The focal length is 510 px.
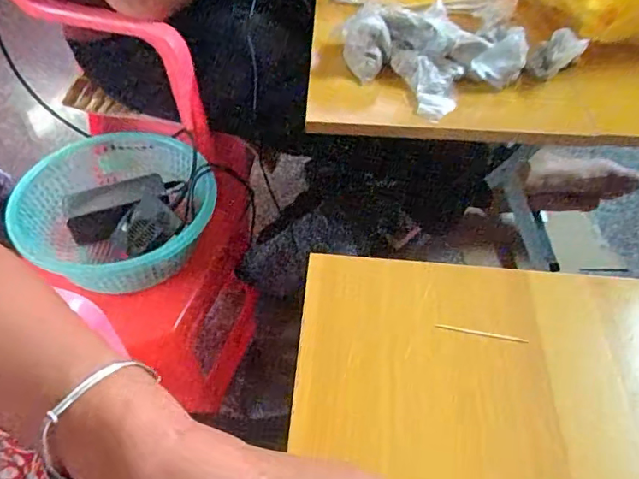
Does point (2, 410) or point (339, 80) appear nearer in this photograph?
point (2, 410)

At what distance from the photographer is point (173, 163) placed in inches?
27.78

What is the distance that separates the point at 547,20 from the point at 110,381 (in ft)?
2.21

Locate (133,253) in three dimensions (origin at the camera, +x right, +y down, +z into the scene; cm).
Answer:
(-22.0, 1.7, 60.9)

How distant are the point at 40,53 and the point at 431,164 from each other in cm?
136.1

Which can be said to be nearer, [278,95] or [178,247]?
[178,247]

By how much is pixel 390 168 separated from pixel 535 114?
24.6cm

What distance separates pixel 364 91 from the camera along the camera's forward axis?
553 millimetres

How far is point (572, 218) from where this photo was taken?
3.664ft

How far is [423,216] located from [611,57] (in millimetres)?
351

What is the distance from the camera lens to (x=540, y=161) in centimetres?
90.2

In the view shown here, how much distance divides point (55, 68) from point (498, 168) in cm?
142.3

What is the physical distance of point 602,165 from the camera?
2.929ft

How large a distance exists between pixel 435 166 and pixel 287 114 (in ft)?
0.78

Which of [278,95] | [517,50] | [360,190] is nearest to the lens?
[517,50]

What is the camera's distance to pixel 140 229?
62.8 centimetres

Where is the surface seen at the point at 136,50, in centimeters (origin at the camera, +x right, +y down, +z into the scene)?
(-24.2, -25.1, 67.9)

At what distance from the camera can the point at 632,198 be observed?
45.64 inches

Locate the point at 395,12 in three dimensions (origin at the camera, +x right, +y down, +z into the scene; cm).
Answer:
(8.1, -24.0, 54.2)

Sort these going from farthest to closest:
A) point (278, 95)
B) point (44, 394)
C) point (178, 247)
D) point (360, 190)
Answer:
point (360, 190)
point (278, 95)
point (178, 247)
point (44, 394)

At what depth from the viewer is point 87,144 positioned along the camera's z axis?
70.3cm

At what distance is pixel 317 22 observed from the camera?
0.63m

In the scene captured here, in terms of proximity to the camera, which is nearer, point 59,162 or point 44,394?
point 44,394
